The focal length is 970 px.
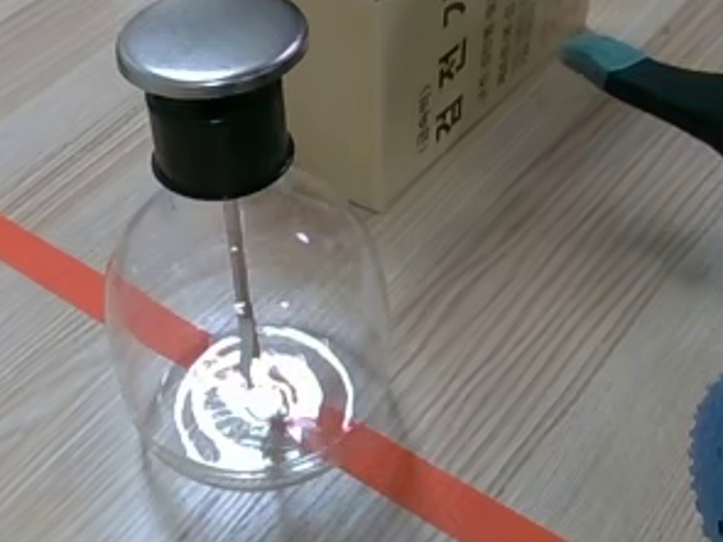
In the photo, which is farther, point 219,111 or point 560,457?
point 560,457

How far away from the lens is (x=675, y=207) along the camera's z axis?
0.422 m

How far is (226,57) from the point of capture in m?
0.242

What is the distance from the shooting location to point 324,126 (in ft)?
1.361

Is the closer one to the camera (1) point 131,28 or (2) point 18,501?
(1) point 131,28

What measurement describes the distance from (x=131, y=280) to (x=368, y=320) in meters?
0.075

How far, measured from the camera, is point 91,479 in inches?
13.12

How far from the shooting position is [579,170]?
0.441m

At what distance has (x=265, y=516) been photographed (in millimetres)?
322

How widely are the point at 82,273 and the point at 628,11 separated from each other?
310 millimetres

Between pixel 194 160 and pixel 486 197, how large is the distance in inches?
7.88

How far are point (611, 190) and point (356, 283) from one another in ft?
0.571

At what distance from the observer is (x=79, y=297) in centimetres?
39.6

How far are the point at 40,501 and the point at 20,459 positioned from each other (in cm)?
2.1

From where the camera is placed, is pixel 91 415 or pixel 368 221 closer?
pixel 91 415

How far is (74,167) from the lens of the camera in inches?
17.98

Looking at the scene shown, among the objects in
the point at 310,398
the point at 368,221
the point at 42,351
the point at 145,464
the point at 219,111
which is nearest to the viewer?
the point at 219,111

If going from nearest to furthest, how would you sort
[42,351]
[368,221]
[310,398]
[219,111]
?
[219,111] < [310,398] < [42,351] < [368,221]

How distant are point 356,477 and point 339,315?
2.70 inches

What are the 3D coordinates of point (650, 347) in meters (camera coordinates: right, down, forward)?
(0.106, 0.029, 0.370)

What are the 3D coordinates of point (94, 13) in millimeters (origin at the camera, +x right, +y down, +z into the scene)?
(-153, -147, 553)

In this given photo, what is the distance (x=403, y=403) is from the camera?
0.354m

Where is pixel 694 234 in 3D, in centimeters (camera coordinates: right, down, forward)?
(13.3, -1.4, 41.1)
